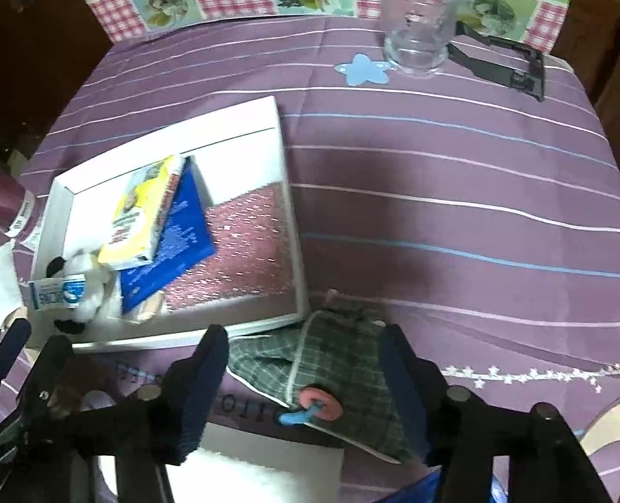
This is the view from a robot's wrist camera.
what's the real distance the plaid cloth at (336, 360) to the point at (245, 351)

0.061 m

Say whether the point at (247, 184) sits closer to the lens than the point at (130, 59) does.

Yep

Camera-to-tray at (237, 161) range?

0.282 m

